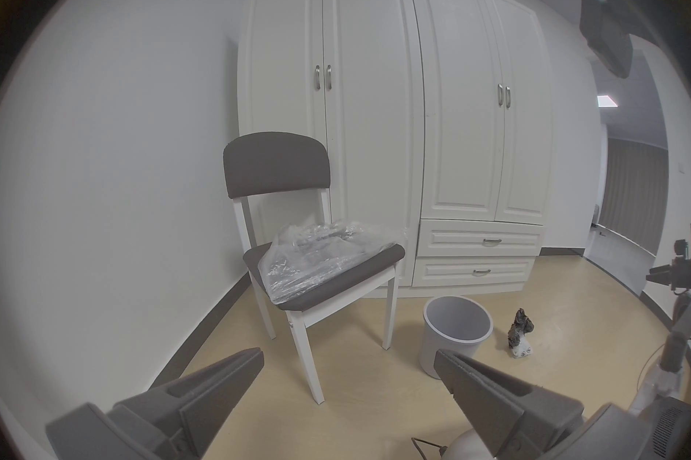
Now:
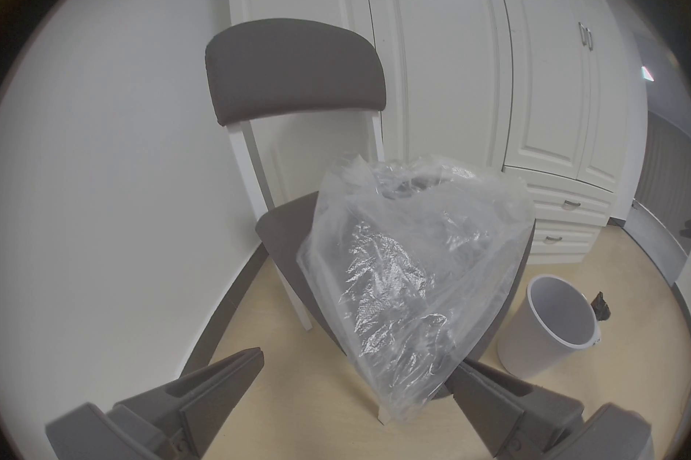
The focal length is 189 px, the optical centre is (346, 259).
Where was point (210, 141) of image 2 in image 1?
[215, 193]
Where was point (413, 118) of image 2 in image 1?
[350, 191]
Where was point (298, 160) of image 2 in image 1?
[275, 216]
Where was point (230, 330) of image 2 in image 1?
[213, 337]
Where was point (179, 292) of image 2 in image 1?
[180, 298]
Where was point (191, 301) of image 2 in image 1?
[187, 307]
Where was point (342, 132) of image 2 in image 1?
[304, 200]
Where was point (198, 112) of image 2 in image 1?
[209, 171]
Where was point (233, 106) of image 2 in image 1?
[237, 189]
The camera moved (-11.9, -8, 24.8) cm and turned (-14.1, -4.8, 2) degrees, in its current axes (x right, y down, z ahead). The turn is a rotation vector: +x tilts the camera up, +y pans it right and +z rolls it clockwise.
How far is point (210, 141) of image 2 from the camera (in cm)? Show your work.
Same point in image 1: (215, 193)
Lens distortion: too large to triangulate
Depth ≈ 54.7 cm
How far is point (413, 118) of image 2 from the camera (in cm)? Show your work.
Same point in image 1: (350, 191)
Lens distortion: too large to triangulate
Depth ≈ 43.4 cm
